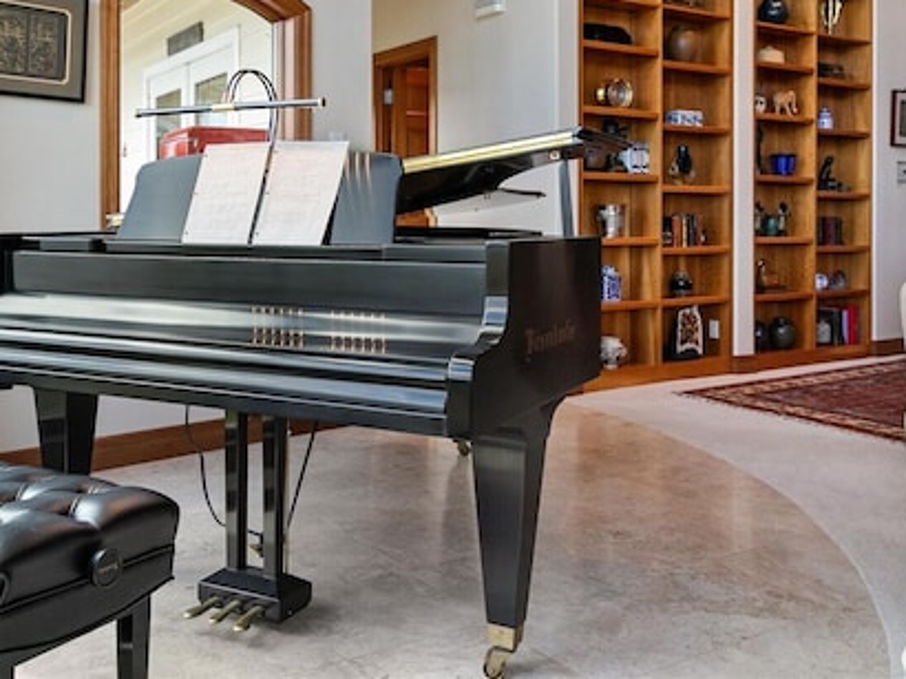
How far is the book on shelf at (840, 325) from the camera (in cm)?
673.0
